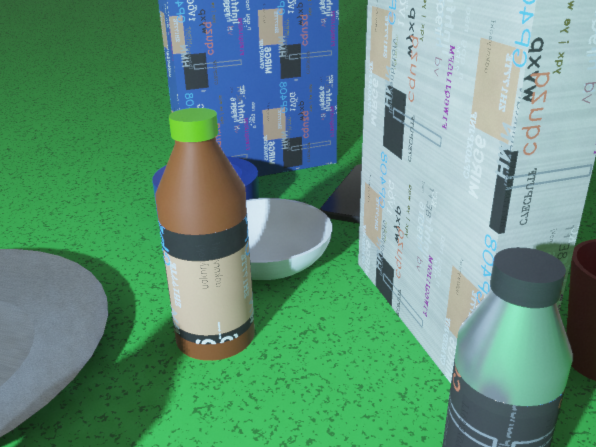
the bottle at (205,241) range from camera ... 37.3 centimeters
depth reading for pixel (520,341) ... 25.2 centimeters
lens-to-pixel (256,208) distance ... 57.4 centimeters
camera-to-pixel (531,254) distance ... 26.2 centimeters
pixel (125,196) rearward offset from pixel (376,192) ... 20.8 centimeters
measured distance the bottle at (205,241) to pixel (125,196) ... 33.4 centimeters
lens-to-pixel (189,384) distance ... 39.7 centimeters
